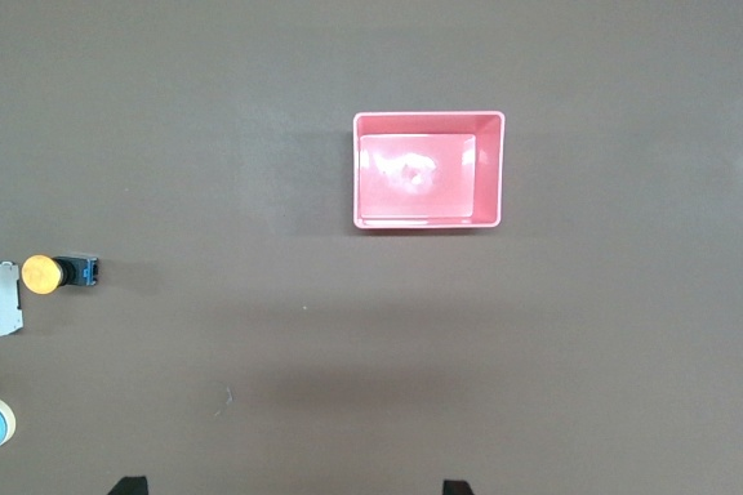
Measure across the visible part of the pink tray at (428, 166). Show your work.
Physical size: about 15.2 cm
Edges: (355, 170), (501, 169)
Size in pixels = sqrt((501 - 355)^2 + (170 - 169)^2) = 146 px
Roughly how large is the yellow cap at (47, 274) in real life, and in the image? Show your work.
Physical size: about 4.0 cm
Edges: (22, 274), (62, 274)
Size in pixels = 62 - 22 = 40 px
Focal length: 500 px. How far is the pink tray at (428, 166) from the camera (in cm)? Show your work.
Depth = focal length * physical size / size in pixels = 500 * 15.2 / 146 = 52.1 cm
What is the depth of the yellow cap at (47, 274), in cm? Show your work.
Depth = focal length * physical size / size in pixels = 500 * 4.0 / 40 = 50.0 cm
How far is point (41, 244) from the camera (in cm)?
56.1
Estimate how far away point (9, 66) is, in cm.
52.8
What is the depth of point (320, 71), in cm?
52.8
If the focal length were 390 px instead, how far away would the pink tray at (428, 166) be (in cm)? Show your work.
Depth = focal length * physical size / size in pixels = 390 * 15.2 / 146 = 40.6 cm
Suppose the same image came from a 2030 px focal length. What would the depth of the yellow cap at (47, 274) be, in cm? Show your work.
Depth = focal length * physical size / size in pixels = 2030 * 4.0 / 40 = 203.0 cm
